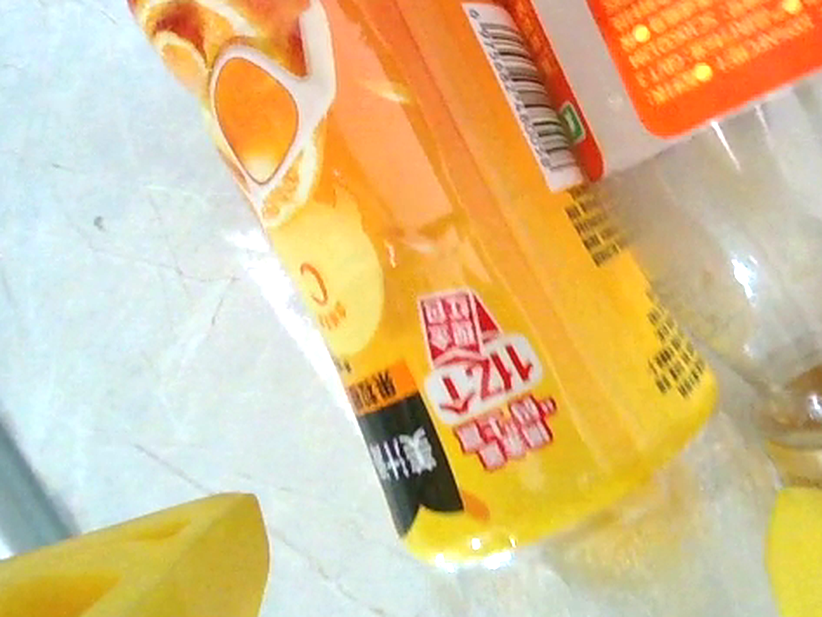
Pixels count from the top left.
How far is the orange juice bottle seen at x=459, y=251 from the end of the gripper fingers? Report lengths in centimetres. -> Around 4.0 cm
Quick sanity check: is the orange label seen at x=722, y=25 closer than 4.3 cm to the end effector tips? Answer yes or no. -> No
